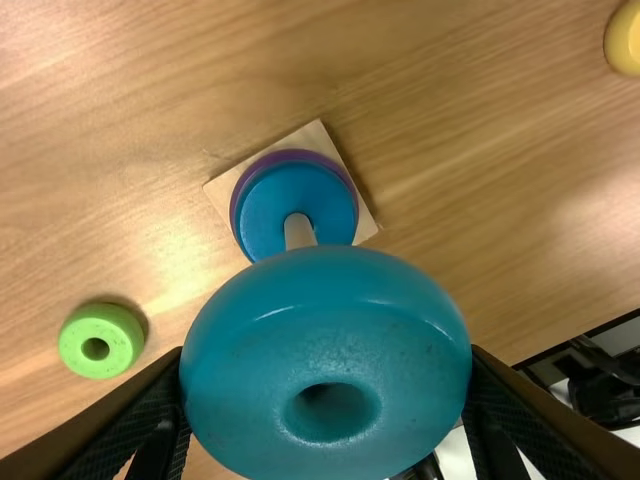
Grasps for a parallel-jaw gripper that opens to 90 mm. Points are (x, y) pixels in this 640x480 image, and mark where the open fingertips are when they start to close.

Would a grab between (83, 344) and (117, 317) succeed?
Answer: No

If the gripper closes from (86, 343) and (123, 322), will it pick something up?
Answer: No

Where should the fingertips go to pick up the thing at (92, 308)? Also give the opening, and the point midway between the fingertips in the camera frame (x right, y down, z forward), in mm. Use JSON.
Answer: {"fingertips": [[56, 306], [152, 361]], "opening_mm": 75, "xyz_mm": [-153, 68, 274]}

